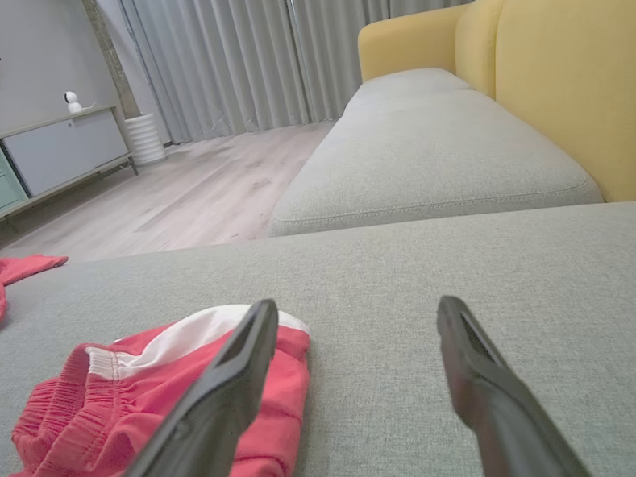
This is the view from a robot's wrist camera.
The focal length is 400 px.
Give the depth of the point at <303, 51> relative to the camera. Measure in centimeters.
Depth: 362 cm.
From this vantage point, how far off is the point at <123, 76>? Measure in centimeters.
Maybe 332 cm.
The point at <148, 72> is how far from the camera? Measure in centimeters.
Close to 397 cm.
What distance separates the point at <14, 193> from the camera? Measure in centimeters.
219 cm from the camera.
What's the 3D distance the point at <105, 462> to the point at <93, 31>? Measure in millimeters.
Straight line: 3956 mm.
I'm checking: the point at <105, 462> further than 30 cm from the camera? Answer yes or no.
No.
